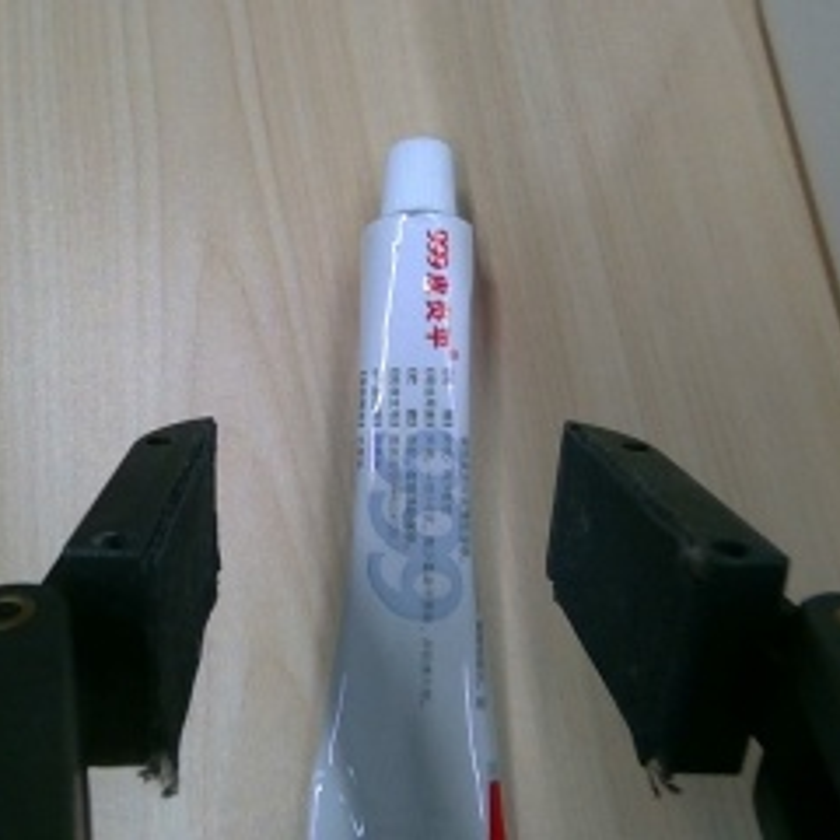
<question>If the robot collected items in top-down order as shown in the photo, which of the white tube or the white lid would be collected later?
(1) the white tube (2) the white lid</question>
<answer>(1) the white tube</answer>
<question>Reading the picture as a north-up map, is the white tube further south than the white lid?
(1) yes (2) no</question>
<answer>(1) yes</answer>
